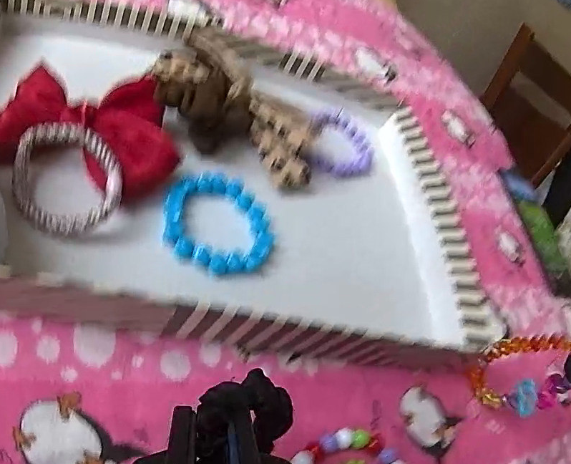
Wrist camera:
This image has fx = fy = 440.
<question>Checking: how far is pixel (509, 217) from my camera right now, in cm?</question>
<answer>43.5</answer>
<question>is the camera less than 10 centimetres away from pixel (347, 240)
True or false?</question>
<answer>False.</answer>
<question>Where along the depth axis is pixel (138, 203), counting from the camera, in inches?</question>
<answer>8.6</answer>
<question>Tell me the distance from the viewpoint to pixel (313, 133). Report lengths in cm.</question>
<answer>27.4</answer>
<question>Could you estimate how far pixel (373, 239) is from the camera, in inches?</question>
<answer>11.5</answer>
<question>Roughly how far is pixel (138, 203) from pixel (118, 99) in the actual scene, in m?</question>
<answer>0.063</answer>
